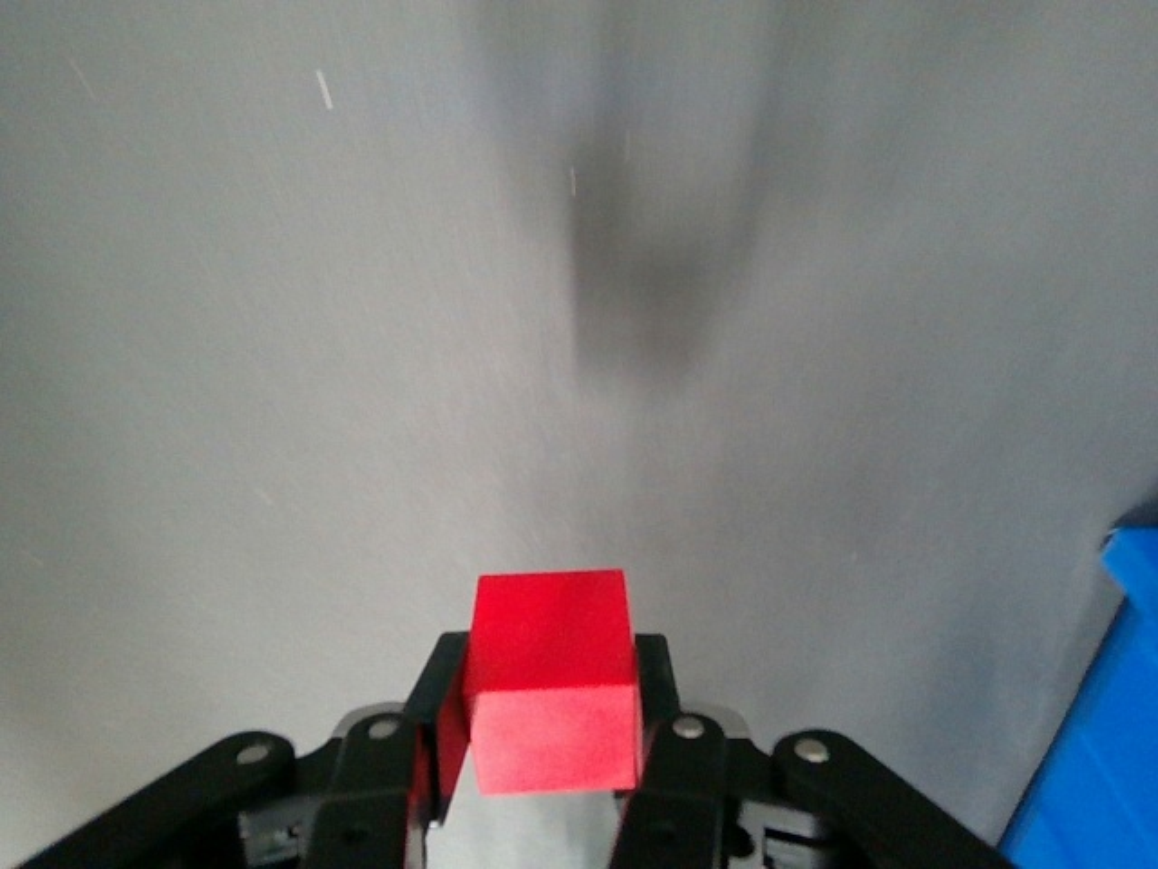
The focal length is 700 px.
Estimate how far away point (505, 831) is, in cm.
39.0
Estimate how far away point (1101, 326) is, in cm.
22.6
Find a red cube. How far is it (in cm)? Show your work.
Pixel: (552, 679)
Edges: (545, 574), (556, 790)
Span in the image = sqrt((556 - 545)**2 + (790 - 574)**2) = 216 px
Actual span ~ 4.6 cm
Distance from the camera = focal length * actual span / span in the image = 700 * 4.6 / 216 = 14.9 cm
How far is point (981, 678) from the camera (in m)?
0.32
